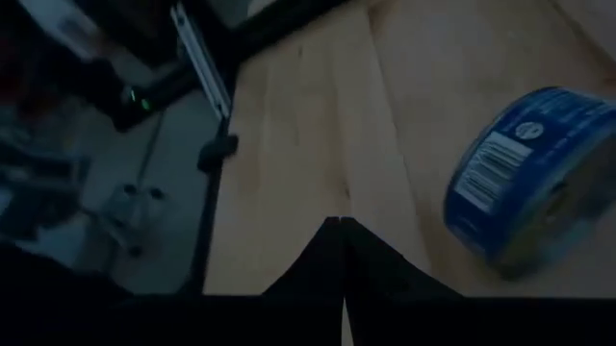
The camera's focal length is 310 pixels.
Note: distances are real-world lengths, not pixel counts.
Between the point at (482, 155) and the point at (526, 221), what's the distance?
about 3.1 centimeters
What depth would a depth sensor at the camera report for the point at (454, 132)?
about 22.8 centimeters
So how far away from us is the point at (434, 100) in this picture?
about 25.1 centimeters
Let me know the depth of the point at (354, 85).
about 31.2 centimeters
How far into the scene is the point at (482, 155), counting from the camera?
about 13.0 centimeters
